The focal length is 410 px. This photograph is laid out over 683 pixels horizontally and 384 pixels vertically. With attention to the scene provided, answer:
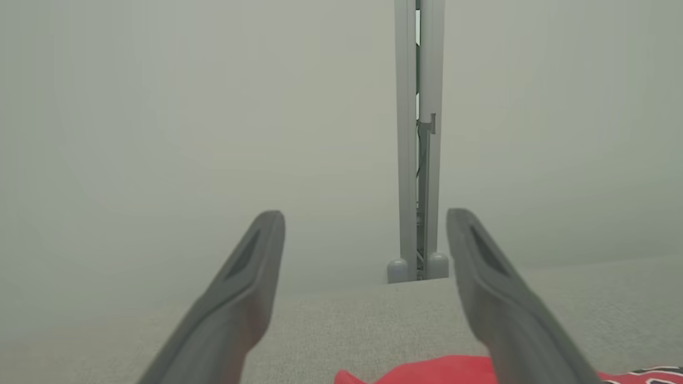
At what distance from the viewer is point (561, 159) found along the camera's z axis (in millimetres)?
681

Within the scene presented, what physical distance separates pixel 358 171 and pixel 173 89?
0.310 metres

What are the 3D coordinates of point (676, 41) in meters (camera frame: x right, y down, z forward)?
(0.542, -0.243, 0.599)

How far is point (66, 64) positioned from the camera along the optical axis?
0.603 m

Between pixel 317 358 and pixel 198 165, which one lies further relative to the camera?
pixel 198 165

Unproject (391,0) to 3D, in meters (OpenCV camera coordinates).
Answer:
(0.072, -0.280, 0.576)

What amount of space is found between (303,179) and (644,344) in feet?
1.625

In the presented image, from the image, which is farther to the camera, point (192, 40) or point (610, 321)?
point (192, 40)

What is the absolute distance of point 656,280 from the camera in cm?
42.2

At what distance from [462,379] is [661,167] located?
0.670 meters

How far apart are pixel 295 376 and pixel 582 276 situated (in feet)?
1.070

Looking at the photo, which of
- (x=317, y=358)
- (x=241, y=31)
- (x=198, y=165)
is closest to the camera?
(x=317, y=358)

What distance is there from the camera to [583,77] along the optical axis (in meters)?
0.625

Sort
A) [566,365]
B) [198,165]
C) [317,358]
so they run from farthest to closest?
[198,165] → [317,358] → [566,365]

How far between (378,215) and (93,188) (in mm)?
463

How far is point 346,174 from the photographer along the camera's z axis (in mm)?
678

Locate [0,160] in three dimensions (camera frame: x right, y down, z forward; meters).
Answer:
(-0.532, -0.050, 0.658)

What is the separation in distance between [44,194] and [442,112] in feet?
2.151

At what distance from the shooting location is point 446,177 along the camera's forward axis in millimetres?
698

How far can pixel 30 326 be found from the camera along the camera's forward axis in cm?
78.1

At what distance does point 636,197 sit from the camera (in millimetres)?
706

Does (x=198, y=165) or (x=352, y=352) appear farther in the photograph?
(x=198, y=165)

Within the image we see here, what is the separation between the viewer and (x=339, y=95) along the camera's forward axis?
62.8 centimetres
